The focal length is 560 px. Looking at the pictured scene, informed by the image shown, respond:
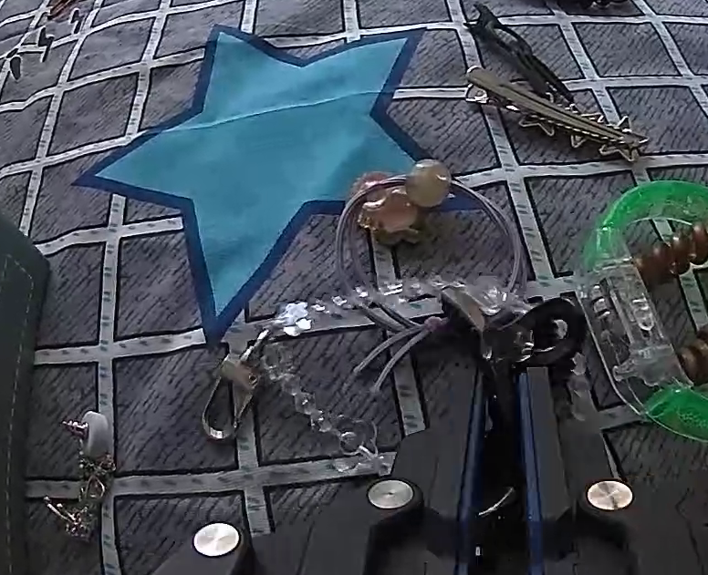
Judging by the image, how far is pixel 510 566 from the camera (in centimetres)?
11.8

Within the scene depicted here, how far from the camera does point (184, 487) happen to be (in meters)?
0.136

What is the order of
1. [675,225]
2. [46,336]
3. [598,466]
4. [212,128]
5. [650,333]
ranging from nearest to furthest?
1. [598,466]
2. [650,333]
3. [675,225]
4. [46,336]
5. [212,128]

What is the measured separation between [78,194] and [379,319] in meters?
0.118

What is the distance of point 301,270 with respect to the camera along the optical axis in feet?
0.526

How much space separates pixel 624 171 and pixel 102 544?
19.3 cm

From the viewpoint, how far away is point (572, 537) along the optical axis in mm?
71

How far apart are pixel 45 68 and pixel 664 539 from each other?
11.01 inches

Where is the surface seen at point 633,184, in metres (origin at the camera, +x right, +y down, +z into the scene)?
(0.088, -0.033, 0.162)

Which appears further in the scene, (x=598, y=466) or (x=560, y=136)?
(x=560, y=136)

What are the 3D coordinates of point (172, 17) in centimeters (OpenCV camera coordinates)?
(-8.8, -11.6, 22.6)

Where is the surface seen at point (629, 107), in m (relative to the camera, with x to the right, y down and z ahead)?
(0.097, -0.065, 0.177)

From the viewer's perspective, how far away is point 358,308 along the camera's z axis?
153 mm

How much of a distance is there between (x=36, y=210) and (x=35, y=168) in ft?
0.073

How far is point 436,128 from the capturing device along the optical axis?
179 millimetres

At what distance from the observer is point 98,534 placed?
0.434 feet

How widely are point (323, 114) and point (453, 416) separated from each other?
121 mm

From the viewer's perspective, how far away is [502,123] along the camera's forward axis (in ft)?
0.581

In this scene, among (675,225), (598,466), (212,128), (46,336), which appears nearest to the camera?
(598,466)

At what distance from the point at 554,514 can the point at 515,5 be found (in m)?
0.207

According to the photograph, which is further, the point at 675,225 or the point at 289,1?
the point at 289,1

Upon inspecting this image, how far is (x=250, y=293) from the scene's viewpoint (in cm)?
15.9

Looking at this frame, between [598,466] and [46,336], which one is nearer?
[598,466]
